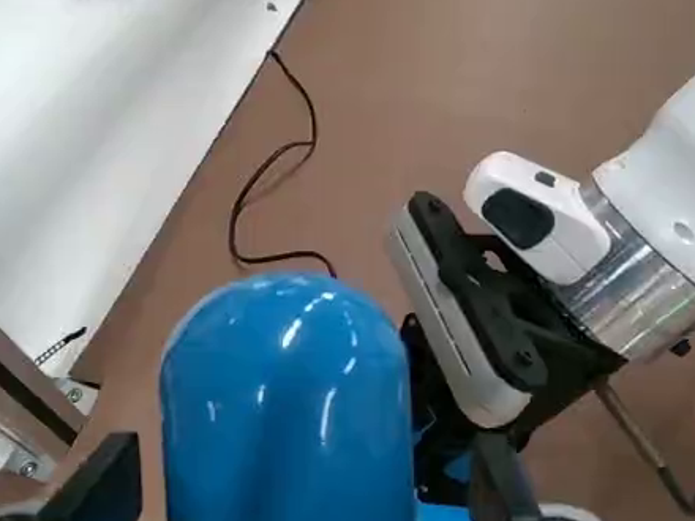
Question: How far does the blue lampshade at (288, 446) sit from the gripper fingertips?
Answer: Approximately 3.9 centimeters.

